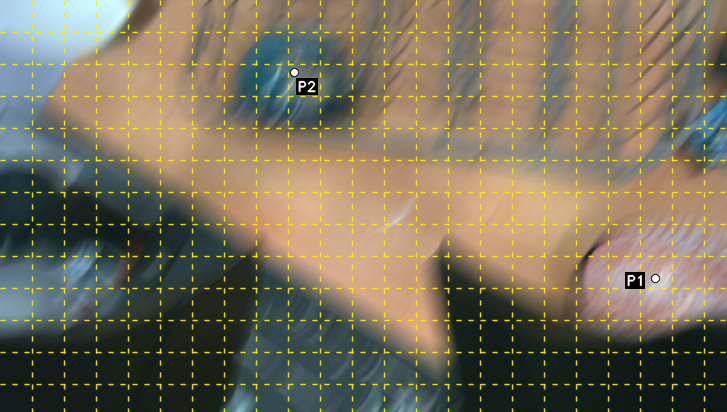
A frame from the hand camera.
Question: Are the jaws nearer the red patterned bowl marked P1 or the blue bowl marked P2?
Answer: the blue bowl

